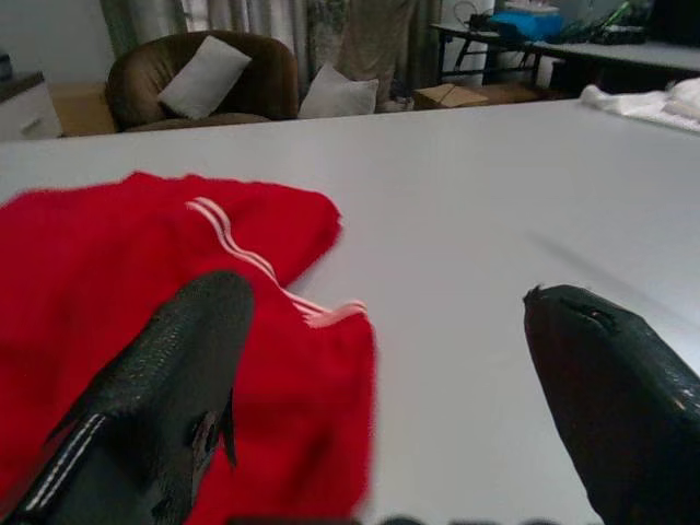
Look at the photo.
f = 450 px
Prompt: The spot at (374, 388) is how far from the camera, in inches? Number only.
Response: 8.2

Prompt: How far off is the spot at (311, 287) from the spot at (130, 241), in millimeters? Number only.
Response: 115

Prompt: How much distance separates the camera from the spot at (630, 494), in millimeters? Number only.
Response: 67

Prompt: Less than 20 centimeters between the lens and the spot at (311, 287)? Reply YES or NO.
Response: NO

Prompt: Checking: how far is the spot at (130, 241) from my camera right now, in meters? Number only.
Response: 0.222

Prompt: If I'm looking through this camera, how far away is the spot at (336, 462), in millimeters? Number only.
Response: 161

